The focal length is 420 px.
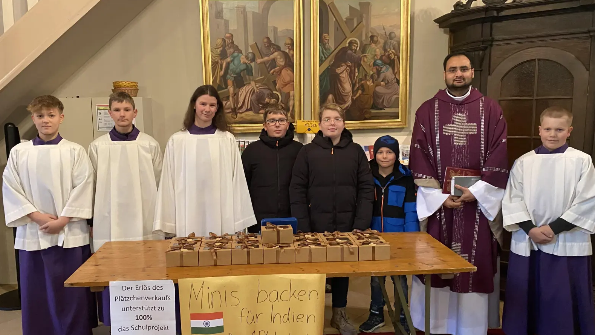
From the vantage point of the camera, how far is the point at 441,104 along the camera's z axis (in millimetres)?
3177

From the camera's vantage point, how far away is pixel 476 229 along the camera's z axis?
3.07 m

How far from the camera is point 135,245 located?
2.72 meters

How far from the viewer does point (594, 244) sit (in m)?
3.82

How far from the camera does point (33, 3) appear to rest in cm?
385

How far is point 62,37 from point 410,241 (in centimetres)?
337

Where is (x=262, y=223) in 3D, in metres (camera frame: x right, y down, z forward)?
(-0.22, 0.35, 2.64)

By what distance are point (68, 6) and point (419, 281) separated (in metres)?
3.70

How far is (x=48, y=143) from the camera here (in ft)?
9.95

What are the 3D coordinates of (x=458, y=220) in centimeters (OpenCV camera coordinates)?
(117, 38, 309)

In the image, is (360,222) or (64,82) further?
(64,82)

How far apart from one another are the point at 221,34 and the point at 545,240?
11.9 feet

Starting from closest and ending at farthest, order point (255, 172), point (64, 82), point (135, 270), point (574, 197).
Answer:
point (135, 270)
point (574, 197)
point (255, 172)
point (64, 82)

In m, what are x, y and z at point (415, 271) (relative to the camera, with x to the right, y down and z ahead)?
(0.61, 0.54, 2.20)

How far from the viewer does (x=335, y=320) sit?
347cm

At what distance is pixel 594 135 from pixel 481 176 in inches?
58.9

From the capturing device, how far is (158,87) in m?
4.72

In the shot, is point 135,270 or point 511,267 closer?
point 135,270

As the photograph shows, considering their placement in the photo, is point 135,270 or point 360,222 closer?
point 135,270

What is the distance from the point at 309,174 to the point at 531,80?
235 cm

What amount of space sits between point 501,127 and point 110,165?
2.89 m

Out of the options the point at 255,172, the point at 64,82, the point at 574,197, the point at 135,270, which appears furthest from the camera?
the point at 64,82

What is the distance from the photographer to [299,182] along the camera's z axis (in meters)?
3.15
